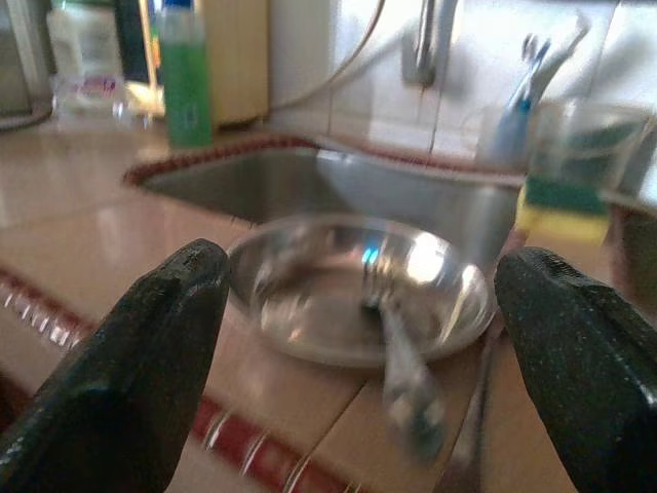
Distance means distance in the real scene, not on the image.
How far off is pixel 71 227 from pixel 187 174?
0.225 metres

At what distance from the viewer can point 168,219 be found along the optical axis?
339 millimetres

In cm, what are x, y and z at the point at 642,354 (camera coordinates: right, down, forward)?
(4.6, 1.6, 6.1)

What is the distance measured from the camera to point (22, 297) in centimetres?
22.7

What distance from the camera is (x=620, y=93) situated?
19.75 inches

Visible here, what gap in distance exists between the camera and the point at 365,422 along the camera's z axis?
16.3 cm

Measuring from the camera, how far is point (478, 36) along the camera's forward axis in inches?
22.07

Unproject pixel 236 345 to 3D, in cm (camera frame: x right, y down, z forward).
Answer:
(-4.5, 5.0, 20.1)

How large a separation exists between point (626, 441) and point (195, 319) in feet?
0.234

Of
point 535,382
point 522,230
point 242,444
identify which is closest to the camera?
point 535,382

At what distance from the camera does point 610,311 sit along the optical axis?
0.069 metres

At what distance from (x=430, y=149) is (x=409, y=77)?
12.7 centimetres

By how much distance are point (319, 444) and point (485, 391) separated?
7.8 centimetres

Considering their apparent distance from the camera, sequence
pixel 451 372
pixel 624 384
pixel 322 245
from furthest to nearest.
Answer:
pixel 322 245 > pixel 451 372 > pixel 624 384

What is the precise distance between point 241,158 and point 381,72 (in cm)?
25.7

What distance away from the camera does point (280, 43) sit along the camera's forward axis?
0.720 m

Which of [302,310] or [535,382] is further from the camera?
[302,310]

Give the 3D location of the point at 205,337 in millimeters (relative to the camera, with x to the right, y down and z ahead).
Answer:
(-25, 19, 82)

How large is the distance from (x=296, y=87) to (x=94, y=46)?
0.369m

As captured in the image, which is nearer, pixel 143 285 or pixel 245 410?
pixel 143 285

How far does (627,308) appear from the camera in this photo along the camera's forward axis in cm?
6.9

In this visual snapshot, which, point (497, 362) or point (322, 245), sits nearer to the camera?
point (497, 362)

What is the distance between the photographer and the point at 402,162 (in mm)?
585
